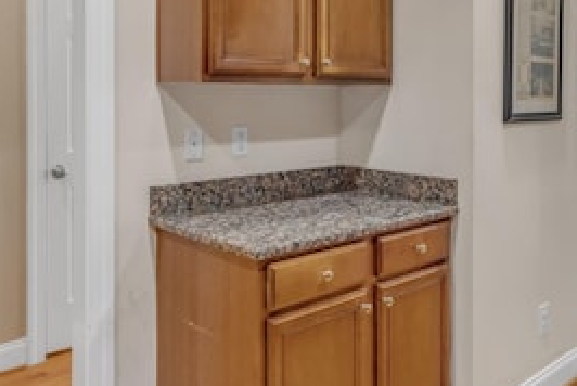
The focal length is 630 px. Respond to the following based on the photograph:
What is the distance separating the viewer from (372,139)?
2.77 meters

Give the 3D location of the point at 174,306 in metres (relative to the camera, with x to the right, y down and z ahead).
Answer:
(-0.38, 0.38, 2.28)

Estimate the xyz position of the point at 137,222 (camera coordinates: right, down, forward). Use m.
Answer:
(-0.52, 0.09, 2.30)

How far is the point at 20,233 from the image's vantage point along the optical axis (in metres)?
3.30

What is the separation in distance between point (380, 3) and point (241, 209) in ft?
3.35

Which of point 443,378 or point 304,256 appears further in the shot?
point 443,378

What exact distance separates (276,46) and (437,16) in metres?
0.69

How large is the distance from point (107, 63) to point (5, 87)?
4.20 ft

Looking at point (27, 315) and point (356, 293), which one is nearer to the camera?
point (356, 293)

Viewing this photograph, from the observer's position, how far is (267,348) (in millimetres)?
1929

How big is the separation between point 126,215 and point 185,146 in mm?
333

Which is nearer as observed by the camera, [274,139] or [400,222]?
[400,222]

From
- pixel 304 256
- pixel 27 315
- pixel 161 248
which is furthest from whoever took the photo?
pixel 27 315

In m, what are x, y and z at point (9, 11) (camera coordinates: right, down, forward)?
(-1.37, -0.91, 3.12)

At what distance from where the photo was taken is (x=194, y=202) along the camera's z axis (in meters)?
2.42

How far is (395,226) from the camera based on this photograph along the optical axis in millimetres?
2225

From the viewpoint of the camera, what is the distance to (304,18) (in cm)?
228

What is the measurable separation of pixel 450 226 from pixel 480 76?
1.96ft

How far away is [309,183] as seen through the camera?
2.77 meters

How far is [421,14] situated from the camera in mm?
2478

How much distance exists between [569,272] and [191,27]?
82.9 inches

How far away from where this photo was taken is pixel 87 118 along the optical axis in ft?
6.99

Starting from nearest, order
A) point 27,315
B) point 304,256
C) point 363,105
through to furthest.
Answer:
point 304,256 → point 363,105 → point 27,315
